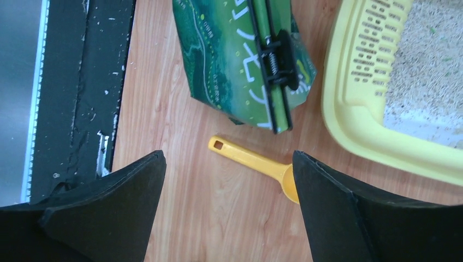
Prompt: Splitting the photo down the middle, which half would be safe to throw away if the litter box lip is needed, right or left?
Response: left

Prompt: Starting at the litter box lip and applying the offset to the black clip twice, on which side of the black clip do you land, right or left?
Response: left

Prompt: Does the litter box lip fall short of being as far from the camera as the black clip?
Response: no

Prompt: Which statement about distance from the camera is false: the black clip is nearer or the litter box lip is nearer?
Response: the litter box lip is nearer

